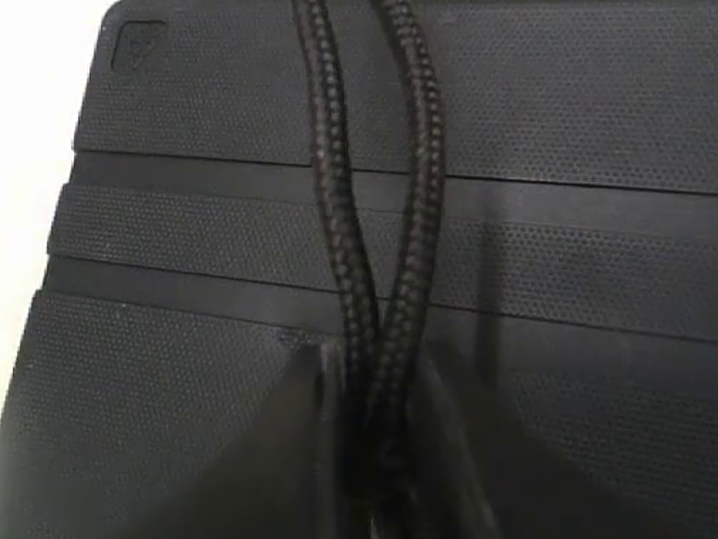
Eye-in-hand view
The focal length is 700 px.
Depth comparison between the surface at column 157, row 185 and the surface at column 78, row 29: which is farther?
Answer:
The surface at column 78, row 29.
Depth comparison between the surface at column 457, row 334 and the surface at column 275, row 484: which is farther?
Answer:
The surface at column 457, row 334.
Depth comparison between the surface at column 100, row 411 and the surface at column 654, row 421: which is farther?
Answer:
The surface at column 100, row 411.
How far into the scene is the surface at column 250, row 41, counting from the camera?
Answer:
229mm.
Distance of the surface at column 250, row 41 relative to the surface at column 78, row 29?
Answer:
146mm.
